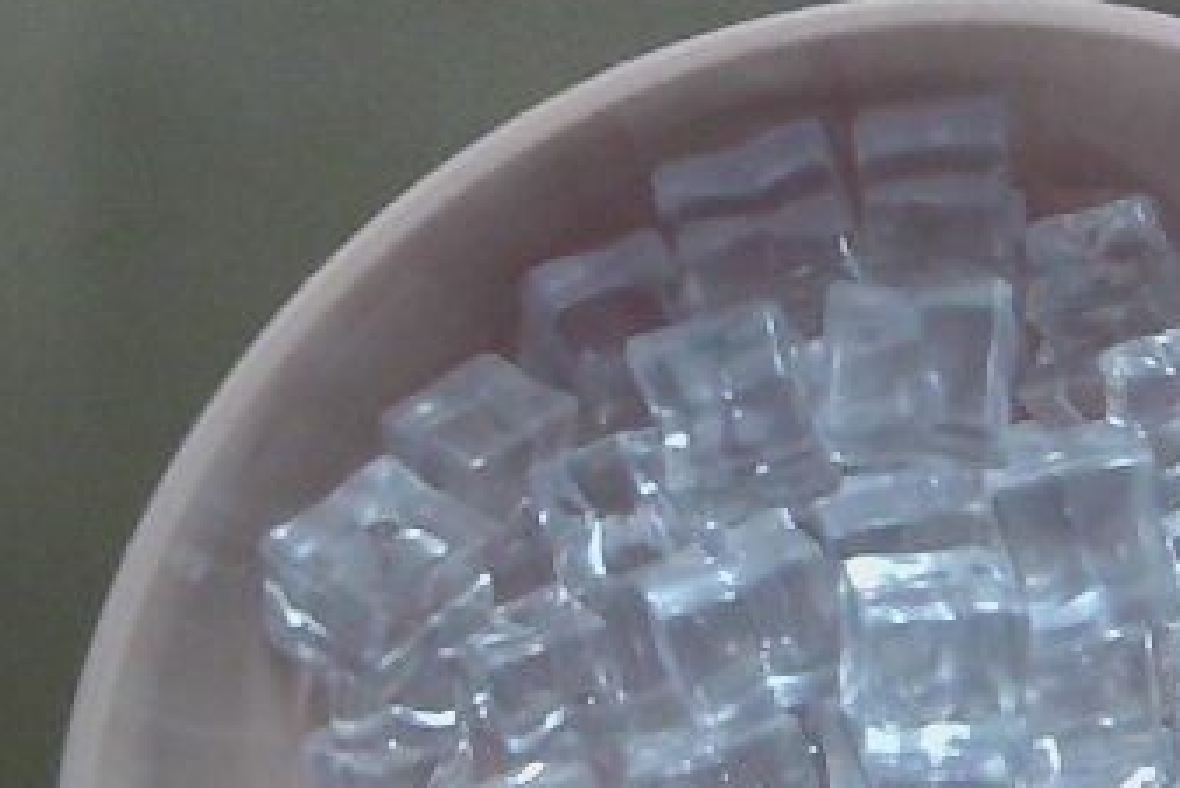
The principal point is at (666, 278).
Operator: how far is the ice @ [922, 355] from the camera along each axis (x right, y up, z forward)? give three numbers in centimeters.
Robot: (3.4, -1.0, 21.5)
